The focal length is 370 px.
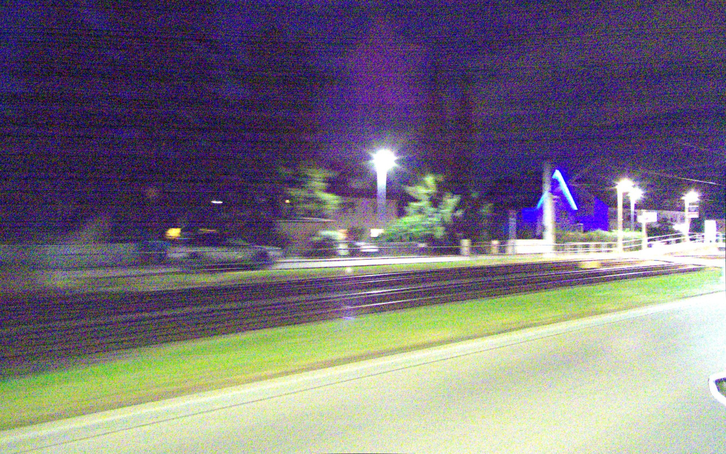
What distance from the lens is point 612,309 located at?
6.38 meters

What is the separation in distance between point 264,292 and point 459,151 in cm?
2203

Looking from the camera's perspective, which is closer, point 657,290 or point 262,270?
point 657,290

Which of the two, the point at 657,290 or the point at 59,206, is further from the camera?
the point at 59,206

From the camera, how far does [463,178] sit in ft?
92.0

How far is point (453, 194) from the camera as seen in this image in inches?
1038

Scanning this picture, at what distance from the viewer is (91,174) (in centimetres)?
1706

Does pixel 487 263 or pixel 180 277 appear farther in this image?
pixel 487 263

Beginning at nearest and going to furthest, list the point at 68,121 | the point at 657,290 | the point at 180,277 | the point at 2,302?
1. the point at 657,290
2. the point at 2,302
3. the point at 180,277
4. the point at 68,121

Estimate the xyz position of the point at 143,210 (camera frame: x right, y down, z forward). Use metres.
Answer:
(-10.86, -0.90, 18.23)

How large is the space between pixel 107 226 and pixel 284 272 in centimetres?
3121

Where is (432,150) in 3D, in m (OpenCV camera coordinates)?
(4.88, -5.57, 27.23)

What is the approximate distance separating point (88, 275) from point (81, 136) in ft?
29.6

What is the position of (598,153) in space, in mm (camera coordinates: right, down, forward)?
(12771, -4010, 20423)

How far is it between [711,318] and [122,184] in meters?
21.1

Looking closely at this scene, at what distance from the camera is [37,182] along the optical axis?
53.5 ft

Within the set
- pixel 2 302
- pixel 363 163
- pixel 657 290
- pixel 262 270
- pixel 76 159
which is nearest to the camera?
pixel 657 290

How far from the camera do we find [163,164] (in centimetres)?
1893

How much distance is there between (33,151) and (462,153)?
24917mm

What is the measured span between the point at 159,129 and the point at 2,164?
668 centimetres

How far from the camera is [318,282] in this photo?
11392mm

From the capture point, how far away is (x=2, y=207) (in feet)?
51.1

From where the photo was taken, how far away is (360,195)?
41.1m
